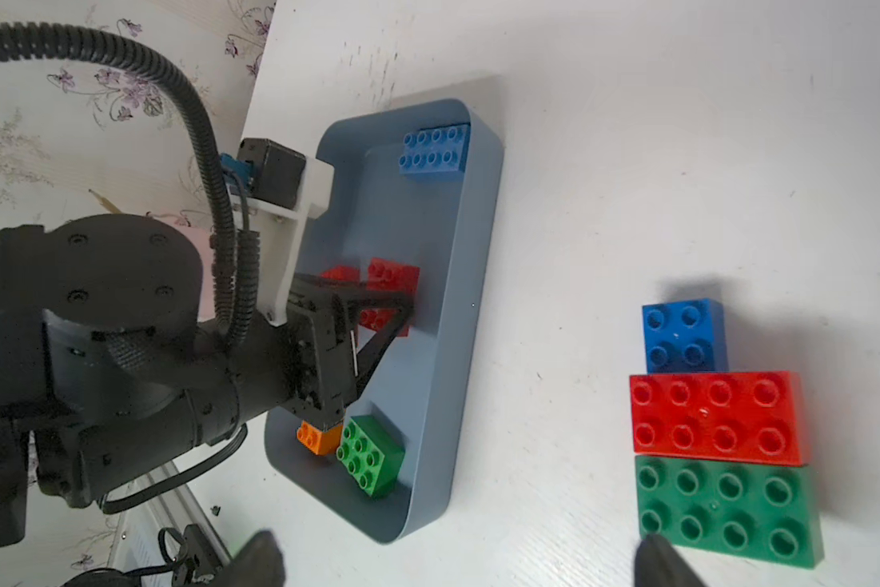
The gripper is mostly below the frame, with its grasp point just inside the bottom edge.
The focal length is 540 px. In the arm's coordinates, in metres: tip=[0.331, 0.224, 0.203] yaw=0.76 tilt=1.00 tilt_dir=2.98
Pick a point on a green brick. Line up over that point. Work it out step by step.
Green brick: at (731, 509)
Going straight down, the gripper lands at: (731, 488)
Offset right in the picture: about -0.002 m
Offset up in the picture: about -0.008 m
Picture right, in the arm's axes = (cos(yaw), sin(yaw)) = (cos(0.76), sin(0.76)) = (0.725, 0.689)
Picture up, in the arm's axes = (-sin(yaw), cos(yaw)) = (-0.689, 0.725)
Move = offset right * picture right + offset up * picture up = -0.002 * (0.725, 0.689) + (-0.008) * (-0.689, 0.725) = (0.004, -0.007) m
Target = tip + move = (0.331, 0.224) + (0.004, -0.007) = (0.335, 0.217) m
Distance to move = sqrt(0.004^2 + (-0.007)^2) = 0.008 m
Lined up already (within 0.02 m)? 0.008 < 0.02, so yes
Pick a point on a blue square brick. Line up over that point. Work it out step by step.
Blue square brick: at (683, 333)
Going straight down, the gripper lands at: (731, 488)
Offset right in the picture: about -0.019 m
Offset up in the picture: about 0.060 m
Picture right, in the arm's axes = (cos(yaw), sin(yaw)) = (cos(0.76), sin(0.76)) = (0.725, 0.689)
Picture up, in the arm's axes = (-sin(yaw), cos(yaw)) = (-0.689, 0.725)
Move = offset right * picture right + offset up * picture up = -0.019 * (0.725, 0.689) + 0.060 * (-0.689, 0.725) = (-0.055, 0.030) m
Target = tip + move = (0.331, 0.224) + (-0.055, 0.030) = (0.276, 0.254) m
Distance to move = sqrt((-0.055)^2 + 0.030^2) = 0.063 m
Lined up already (within 0.02 m)? 0.063 >= 0.02, so no
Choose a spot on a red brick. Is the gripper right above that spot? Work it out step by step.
Red brick: at (715, 417)
Going straight down, the gripper lands at: (731, 488)
Offset right in the picture: about -0.004 m
Offset up in the picture: about 0.025 m
Picture right, in the arm's axes = (cos(yaw), sin(yaw)) = (cos(0.76), sin(0.76)) = (0.725, 0.689)
Picture up, in the arm's axes = (-sin(yaw), cos(yaw)) = (-0.689, 0.725)
Move = offset right * picture right + offset up * picture up = -0.004 * (0.725, 0.689) + 0.025 * (-0.689, 0.725) = (-0.020, 0.015) m
Target = tip + move = (0.331, 0.224) + (-0.020, 0.015) = (0.311, 0.239) m
Distance to move = sqrt((-0.020)^2 + 0.015^2) = 0.025 m
Lined up (within 0.02 m)? 0.025 >= 0.02, so no
